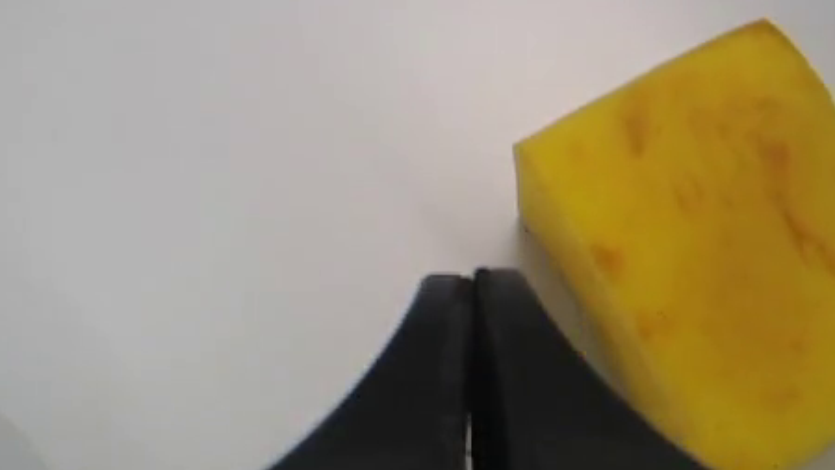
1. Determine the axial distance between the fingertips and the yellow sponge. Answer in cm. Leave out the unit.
13.5
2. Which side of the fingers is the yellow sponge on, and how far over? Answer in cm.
right 8.9
